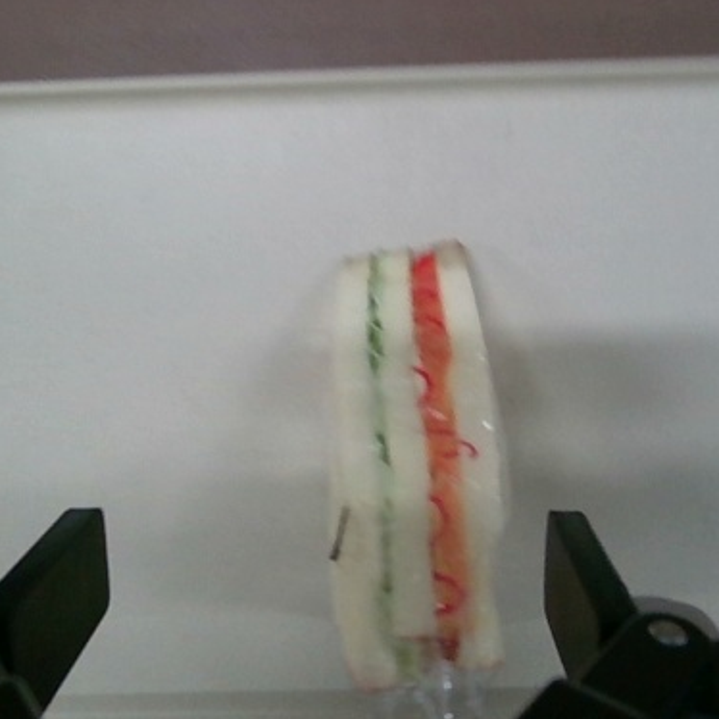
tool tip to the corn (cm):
not in the image
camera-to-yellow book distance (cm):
not in view
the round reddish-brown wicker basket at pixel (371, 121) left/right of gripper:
not in the image
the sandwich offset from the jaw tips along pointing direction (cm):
6.8
